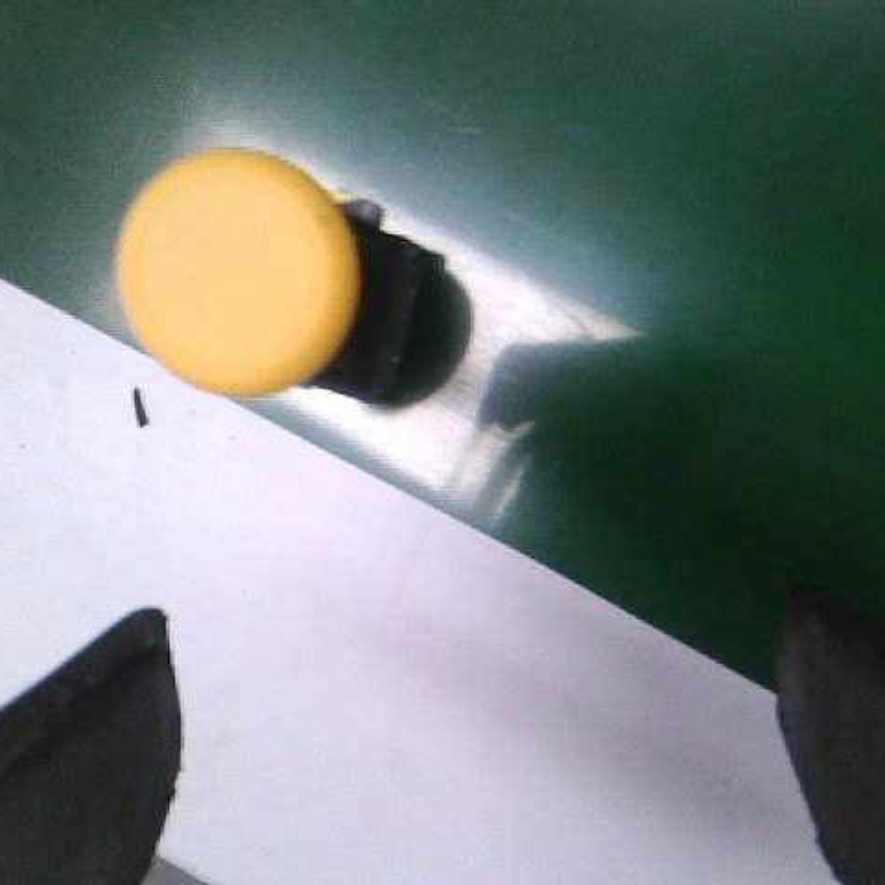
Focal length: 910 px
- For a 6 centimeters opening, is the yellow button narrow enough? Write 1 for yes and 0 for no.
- 1
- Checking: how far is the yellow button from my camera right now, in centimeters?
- ~11.1 centimeters
